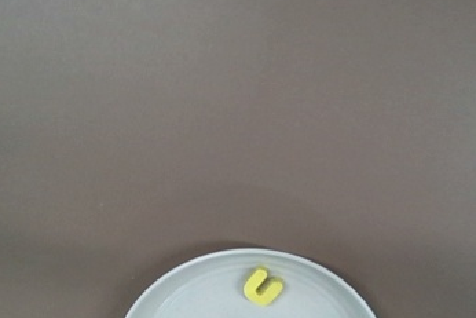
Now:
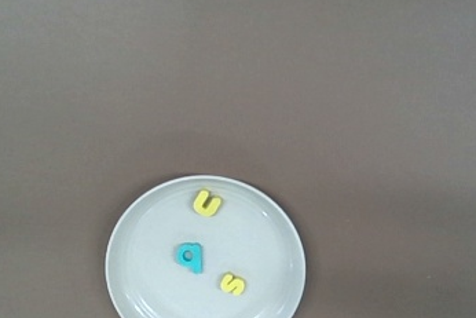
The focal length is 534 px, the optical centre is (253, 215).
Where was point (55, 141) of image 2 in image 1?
[63, 180]
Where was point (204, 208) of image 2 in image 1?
[258, 293]
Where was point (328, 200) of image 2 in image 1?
[430, 298]
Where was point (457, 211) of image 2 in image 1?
out of view
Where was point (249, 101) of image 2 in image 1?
[337, 151]
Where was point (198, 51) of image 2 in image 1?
[275, 77]
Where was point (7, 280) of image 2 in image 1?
out of view
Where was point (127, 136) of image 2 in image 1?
[162, 184]
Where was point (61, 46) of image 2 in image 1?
[87, 52]
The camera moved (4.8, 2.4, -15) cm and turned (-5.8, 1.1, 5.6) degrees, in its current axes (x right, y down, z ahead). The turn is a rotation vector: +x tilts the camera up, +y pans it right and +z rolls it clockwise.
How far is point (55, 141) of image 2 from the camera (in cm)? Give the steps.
Match in image 1: (63, 180)
Lens distortion: small
With the camera's turn undone = (63, 180) rotated by (5.8, -1.1, -5.6) degrees = (44, 144)
Disparity in x = 44 − 55 = -11 px
Pixels from centre = 44 − 253 = -209 px
Depth = (focal length × move right − pixels from centre × move ahead) ÷ disparity = (534 × 4.8 − (-209) × (-15)) ÷ (-11) = (2563.2 − 3135) ÷ (-11) = -571.8 ÷ (-11) = 52.0 cm
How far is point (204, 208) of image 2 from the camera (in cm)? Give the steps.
Match in image 1: (258, 293)
Lens distortion: small
With the camera's turn undone = (258, 293) rotated by (5.8, -1.1, -5.6) degrees = (253, 238)
Disparity in x = 253 − 204 = 49 px
Pixels from centre = 253 − 253 = 0 px
Depth = (focal length × move right − pixels from centre × move ahead) ÷ disparity = (534 × 4.8 − 0 × (-15)) ÷ 49 = (2563.2 − 0) ÷ 49 = 2563.2 ÷ 49 = 52.3 cm
